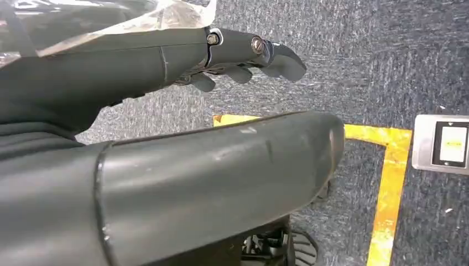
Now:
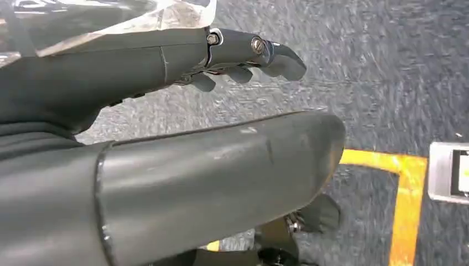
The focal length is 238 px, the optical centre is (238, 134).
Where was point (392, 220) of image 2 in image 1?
[377, 190]
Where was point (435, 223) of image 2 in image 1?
[416, 191]
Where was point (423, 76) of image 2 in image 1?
[412, 51]
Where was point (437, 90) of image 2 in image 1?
[424, 64]
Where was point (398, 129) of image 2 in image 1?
[386, 104]
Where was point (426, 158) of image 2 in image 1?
[411, 130]
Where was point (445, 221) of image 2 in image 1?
[426, 189]
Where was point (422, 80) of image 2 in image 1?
[410, 55]
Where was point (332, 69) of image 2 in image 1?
[324, 45]
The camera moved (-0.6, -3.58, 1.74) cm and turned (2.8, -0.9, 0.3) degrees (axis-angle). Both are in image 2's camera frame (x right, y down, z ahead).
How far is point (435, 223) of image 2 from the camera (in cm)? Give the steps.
In image 1: (416, 191)
Lens distortion: small
With the camera's turn undone = (416, 191) rotated by (-2.8, 0.9, -0.3) degrees = (425, 203)
Parallax in y = 203 − 223 = -20 px
Pixels from centre = 203 − 134 = 69 px
Depth = (focal length × move down − pixels from centre × move ahead) ÷ parallax = (238 × (-3.58) − 69 × 1.74) ÷ (-20) = (-852.04 − 120.06) ÷ (-20) = -972.1 ÷ (-20) = 48.6 cm
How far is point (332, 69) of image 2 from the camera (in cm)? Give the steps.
In image 1: (324, 45)
Lens distortion: small
With the camera's turn undone = (324, 45) rotated by (-2.8, 0.9, -0.3) degrees = (326, 57)
Parallax in y = 57 − 69 = -12 px
Pixels from centre = 57 − 134 = -77 px
Depth = (focal length × move down − pixels from centre × move ahead) ÷ parallax = (238 × (-3.58) − (-77) × 1.74) ÷ (-12) = (-852.04 − (-133.98)) ÷ (-12) = -718.06 ÷ (-12) = 59.8 cm
